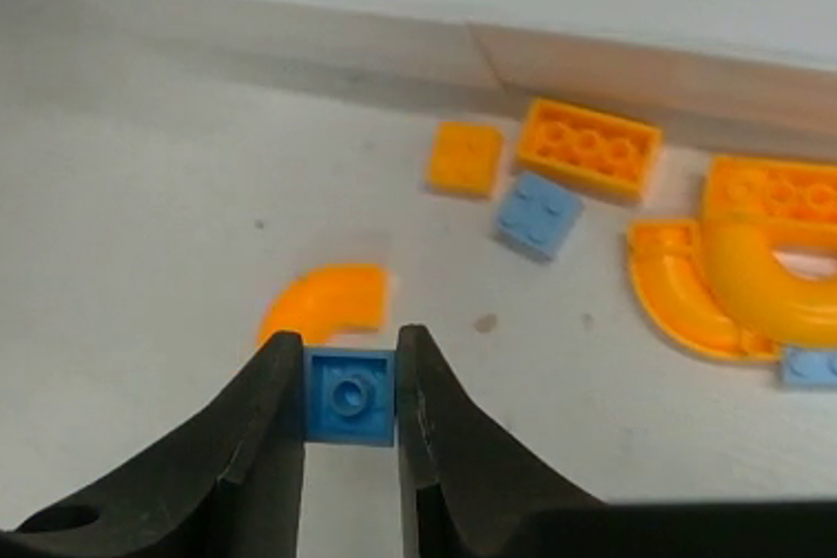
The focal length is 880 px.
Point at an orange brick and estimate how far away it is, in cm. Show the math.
Location: (463, 160)
Edges: (459, 194), (470, 124)
Span in the image = √((470 - 459)² + (194 - 124)²) = 71 px
True span ≈ 1.8 cm
Distance = focal length · true span / span in the image = 880 · 1.8 / 71 = 22.3 cm
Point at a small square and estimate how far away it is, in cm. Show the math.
Location: (346, 381)
Edges: (350, 350), (350, 443)
Span in the image = 443 - 350 = 93 px
True span ≈ 1.4 cm
Distance = focal length · true span / span in the image = 880 · 1.4 / 93 = 13.2 cm
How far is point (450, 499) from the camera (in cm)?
7.8
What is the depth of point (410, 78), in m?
0.240
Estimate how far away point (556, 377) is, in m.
0.211
